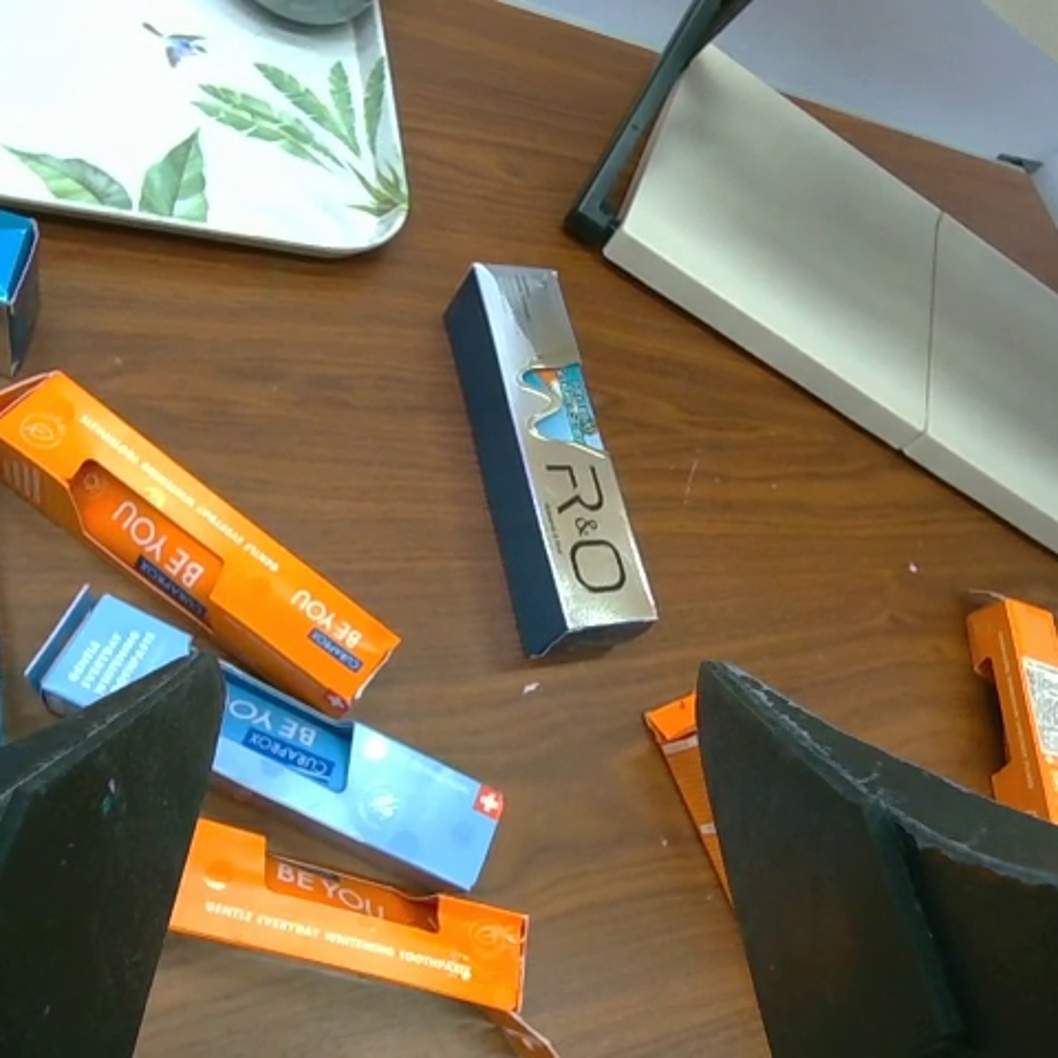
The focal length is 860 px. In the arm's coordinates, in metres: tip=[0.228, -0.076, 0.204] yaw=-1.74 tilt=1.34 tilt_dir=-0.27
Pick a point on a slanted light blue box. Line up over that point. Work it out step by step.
Slanted light blue box: at (258, 739)
Where the gripper would land: (264, 833)
Error right in the image ≈ -0.009 m
Error up in the image ≈ 0.028 m
Image right, in the arm's axes = (cos(yaw), sin(yaw)) = (cos(-1.74), sin(-1.74)) = (-0.168, -0.986)
Image up, in the arm's axes = (-sin(yaw), cos(yaw)) = (0.986, -0.168)
Move = error right × image right + error up × image up = -0.009 × (-0.168, -0.986) + 0.028 × (0.986, -0.168) = (0.029, 0.004) m
New position = tip + move = (0.228, -0.076) + (0.029, 0.004) = (0.257, -0.072) m
Distance to move = √(0.029² + 0.004²) = 0.029 m
Lined up before the move (within 0.02 m)? 0.029 ≥ 0.02, so no
